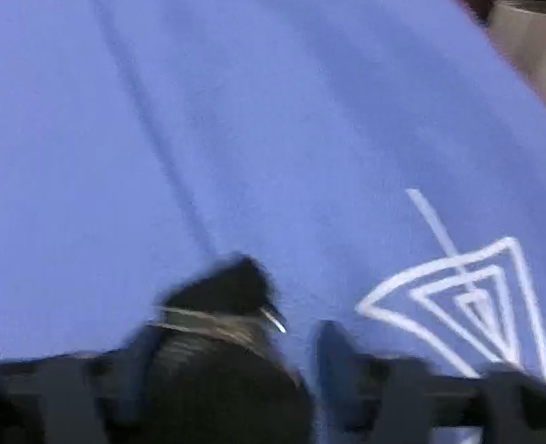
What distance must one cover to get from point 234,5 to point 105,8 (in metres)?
0.082

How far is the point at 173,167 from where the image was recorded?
0.211 metres

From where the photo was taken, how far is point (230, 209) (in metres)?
0.198

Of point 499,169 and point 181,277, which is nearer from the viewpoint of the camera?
point 181,277

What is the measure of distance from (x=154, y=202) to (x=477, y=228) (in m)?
0.131

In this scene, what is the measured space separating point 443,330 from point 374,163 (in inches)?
3.19

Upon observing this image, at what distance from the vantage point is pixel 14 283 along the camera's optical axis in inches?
6.72

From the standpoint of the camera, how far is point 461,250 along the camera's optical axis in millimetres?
189

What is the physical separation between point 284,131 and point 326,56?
2.54 inches

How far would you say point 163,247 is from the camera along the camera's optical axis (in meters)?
0.185

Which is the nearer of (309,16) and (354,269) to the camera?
(354,269)

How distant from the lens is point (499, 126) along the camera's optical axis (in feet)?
0.784

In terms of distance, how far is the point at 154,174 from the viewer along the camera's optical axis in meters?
0.209

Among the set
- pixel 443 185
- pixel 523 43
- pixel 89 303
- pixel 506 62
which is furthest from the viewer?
pixel 523 43

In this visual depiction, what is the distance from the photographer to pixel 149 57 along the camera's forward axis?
26.0 cm

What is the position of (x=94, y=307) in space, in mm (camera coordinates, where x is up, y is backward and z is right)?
(-30, -167, -61)

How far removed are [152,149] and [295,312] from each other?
0.324 ft

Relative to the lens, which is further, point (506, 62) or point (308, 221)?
point (506, 62)

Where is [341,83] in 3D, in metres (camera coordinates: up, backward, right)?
(0.069, -0.249, 0.035)

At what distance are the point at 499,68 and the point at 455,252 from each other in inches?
5.65

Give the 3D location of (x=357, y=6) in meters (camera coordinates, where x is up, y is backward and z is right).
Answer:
(0.132, -0.293, 0.053)

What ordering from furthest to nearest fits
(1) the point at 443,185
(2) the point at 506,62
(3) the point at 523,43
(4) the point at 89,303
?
(3) the point at 523,43 > (2) the point at 506,62 > (1) the point at 443,185 > (4) the point at 89,303

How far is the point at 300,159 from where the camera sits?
21.6 cm
